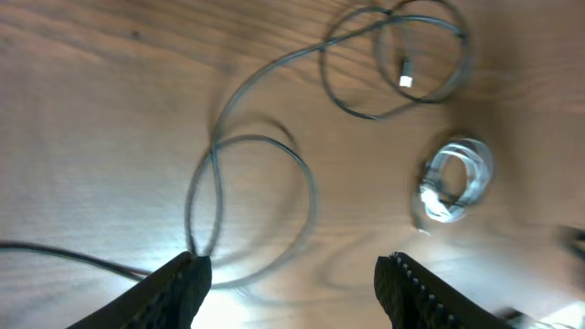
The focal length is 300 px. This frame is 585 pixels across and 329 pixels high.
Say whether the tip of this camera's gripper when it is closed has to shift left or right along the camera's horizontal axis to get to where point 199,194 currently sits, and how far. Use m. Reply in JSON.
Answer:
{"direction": "left", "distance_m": 0.088}

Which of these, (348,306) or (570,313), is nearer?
(348,306)

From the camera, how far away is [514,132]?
19.28 inches

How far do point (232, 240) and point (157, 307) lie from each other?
0.236 meters

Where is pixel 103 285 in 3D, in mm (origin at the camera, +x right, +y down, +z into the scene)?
(-164, 104, 253)

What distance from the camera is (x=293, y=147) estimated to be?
31.5 cm

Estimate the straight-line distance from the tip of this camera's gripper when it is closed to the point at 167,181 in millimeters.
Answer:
204

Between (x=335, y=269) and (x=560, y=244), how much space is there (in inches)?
22.89

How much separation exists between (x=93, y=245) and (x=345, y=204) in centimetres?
25.4

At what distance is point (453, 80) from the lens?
0.408m

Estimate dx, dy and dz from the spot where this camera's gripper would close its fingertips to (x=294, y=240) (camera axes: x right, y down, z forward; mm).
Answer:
(1, 51, 236)

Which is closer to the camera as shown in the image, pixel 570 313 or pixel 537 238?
pixel 537 238

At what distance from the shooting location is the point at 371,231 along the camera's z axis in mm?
380

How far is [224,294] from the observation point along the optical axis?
30.4 cm

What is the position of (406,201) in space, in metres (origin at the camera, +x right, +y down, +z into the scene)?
(0.151, 0.049, 0.400)

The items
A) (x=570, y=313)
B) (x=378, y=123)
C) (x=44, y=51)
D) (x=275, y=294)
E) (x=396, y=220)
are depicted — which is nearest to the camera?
(x=44, y=51)

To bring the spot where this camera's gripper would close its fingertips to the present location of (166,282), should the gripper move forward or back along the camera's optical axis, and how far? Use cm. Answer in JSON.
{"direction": "back", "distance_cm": 2.2}

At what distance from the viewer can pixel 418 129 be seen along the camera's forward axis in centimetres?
39.1

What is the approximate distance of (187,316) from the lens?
8.8 cm

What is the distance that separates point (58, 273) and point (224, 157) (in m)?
0.163

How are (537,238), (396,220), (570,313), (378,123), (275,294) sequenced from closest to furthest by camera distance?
(275,294), (378,123), (396,220), (537,238), (570,313)

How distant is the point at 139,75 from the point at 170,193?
0.103 m

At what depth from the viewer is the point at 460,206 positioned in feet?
1.479

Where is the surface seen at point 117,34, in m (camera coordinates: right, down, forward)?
(-0.140, -0.104, 0.233)

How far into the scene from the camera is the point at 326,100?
0.324 meters

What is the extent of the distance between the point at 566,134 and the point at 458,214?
329 millimetres

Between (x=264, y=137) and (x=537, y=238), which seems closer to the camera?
(x=264, y=137)
